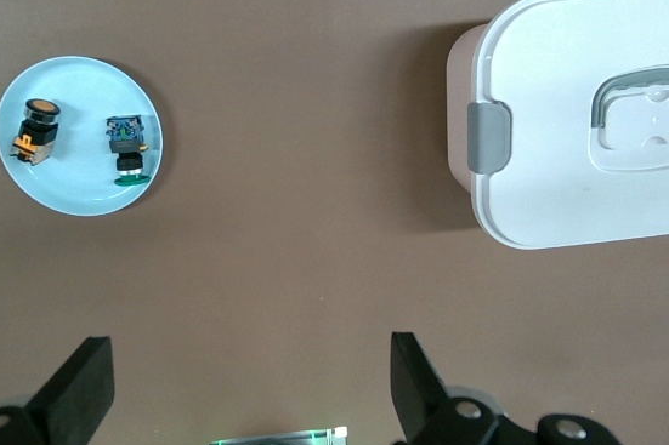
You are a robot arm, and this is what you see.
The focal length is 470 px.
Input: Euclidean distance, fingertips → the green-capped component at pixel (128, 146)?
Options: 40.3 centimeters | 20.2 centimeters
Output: 40.3 centimeters
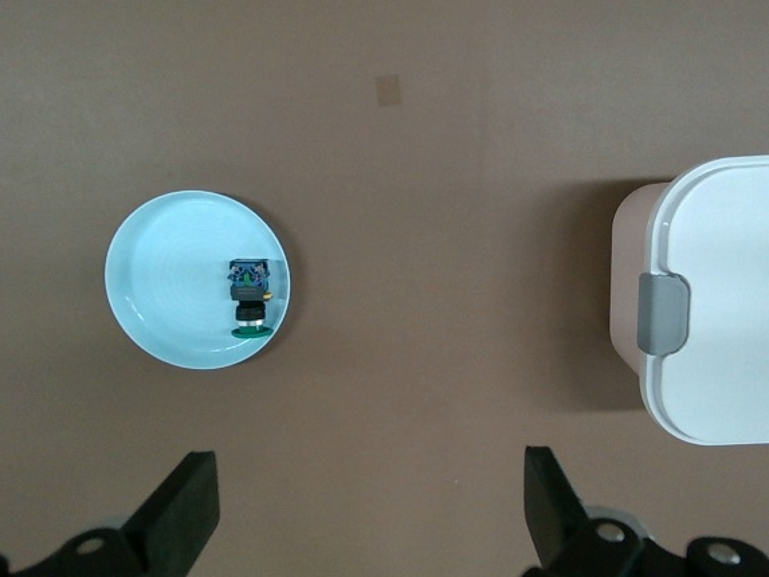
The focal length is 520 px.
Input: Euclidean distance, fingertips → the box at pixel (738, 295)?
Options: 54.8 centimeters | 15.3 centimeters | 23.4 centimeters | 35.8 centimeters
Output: 35.8 centimeters
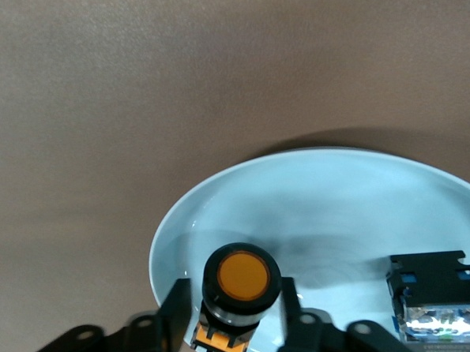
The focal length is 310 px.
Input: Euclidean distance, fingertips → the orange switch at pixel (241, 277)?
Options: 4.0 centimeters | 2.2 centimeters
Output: 4.0 centimeters
